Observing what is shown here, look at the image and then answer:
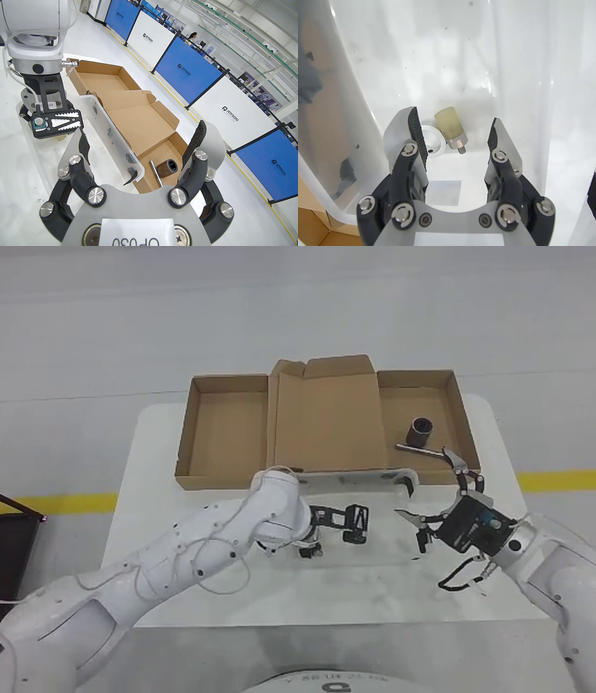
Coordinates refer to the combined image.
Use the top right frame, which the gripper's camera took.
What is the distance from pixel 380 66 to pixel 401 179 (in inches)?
5.65

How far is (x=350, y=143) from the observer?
17.2cm

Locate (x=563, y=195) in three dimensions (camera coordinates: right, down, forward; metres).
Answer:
(0.177, 0.110, 0.199)

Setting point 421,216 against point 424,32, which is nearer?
point 421,216

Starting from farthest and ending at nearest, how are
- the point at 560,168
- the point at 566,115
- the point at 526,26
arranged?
1. the point at 560,168
2. the point at 566,115
3. the point at 526,26

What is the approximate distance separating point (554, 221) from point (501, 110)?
4.70 inches

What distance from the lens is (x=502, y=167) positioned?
3.20 inches

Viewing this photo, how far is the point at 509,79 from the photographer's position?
149mm

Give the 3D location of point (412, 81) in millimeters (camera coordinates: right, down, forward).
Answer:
(-41, -49, 168)

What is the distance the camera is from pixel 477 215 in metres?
0.061

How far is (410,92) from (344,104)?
0.078 metres

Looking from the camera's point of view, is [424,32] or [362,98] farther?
[362,98]

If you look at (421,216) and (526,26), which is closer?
(421,216)

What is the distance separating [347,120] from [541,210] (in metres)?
0.203

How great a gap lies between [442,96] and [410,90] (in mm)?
40

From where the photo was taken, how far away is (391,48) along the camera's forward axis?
0.157 m

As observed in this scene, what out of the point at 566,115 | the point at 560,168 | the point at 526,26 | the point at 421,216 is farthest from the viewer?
the point at 560,168

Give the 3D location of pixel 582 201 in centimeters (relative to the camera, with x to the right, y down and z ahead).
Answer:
(21.0, 12.2, 19.7)

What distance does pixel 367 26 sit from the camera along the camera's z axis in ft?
0.495

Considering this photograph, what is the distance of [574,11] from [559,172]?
190 mm

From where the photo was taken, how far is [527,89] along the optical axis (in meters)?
0.149

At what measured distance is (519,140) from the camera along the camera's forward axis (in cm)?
17.6

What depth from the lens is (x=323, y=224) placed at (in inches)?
15.42
